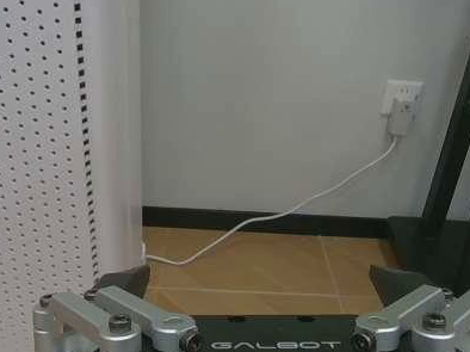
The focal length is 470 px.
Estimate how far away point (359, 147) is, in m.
1.15
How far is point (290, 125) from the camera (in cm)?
112.4
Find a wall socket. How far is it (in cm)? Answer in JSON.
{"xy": [406, 91], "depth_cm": 107.7}
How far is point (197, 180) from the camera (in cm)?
118.6
